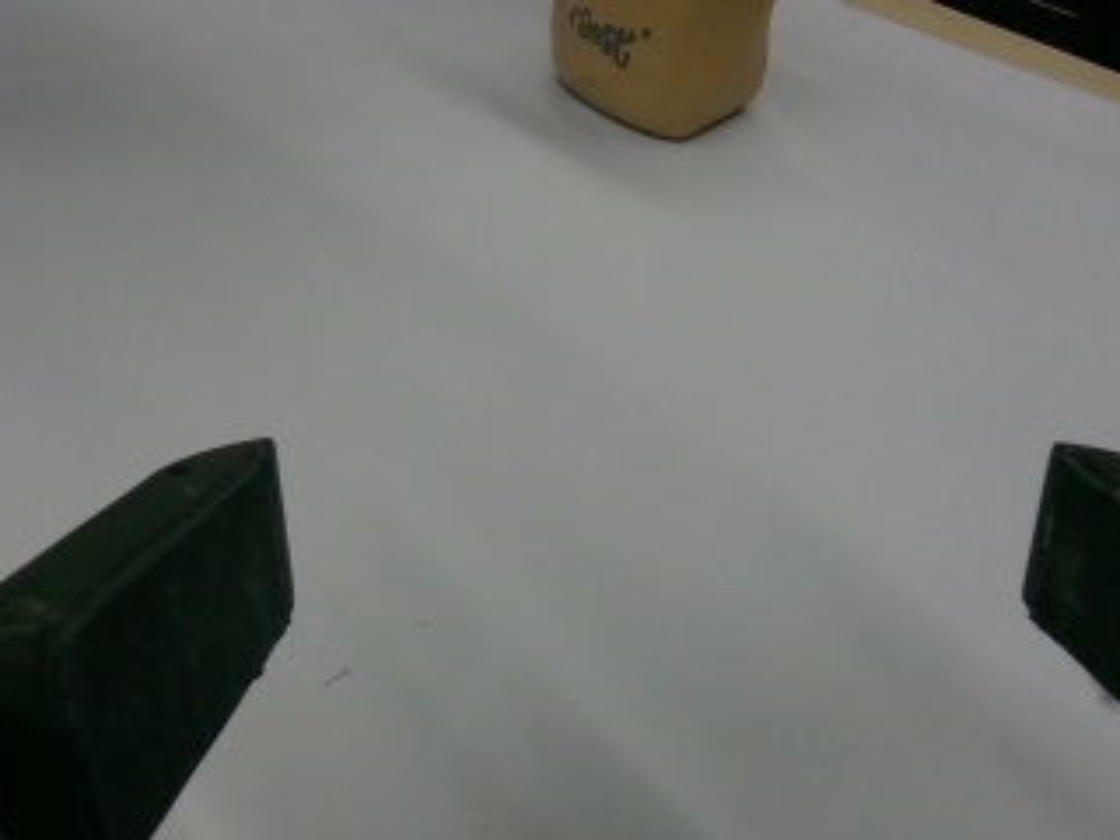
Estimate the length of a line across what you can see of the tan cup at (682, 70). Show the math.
Actual size: about 7.9 cm
Opposite edges: (558, 70), (764, 70)
Size in pixels = 764 - 558 = 206 px
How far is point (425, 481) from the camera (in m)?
0.182
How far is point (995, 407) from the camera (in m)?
0.208
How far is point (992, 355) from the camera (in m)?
0.221
